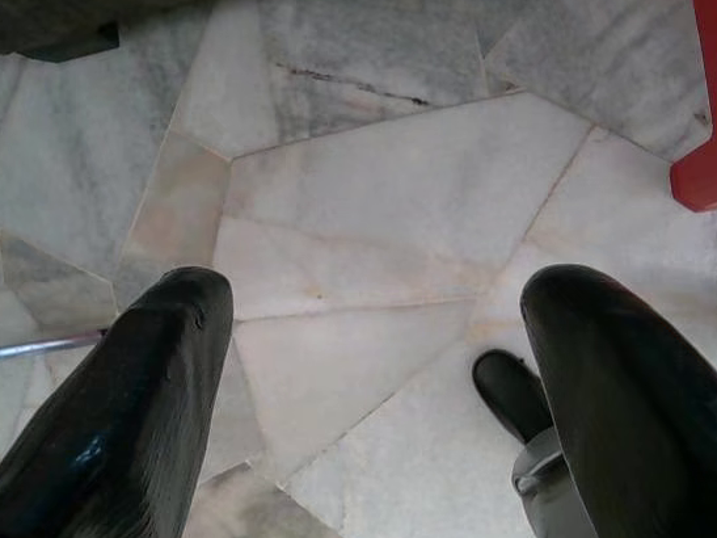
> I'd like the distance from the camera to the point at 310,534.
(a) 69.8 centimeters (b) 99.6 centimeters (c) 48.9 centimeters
a
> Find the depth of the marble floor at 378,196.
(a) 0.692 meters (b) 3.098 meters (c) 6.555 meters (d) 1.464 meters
a
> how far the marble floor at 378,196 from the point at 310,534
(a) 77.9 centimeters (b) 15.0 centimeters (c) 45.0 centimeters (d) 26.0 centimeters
c
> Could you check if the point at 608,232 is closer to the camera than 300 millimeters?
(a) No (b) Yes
a
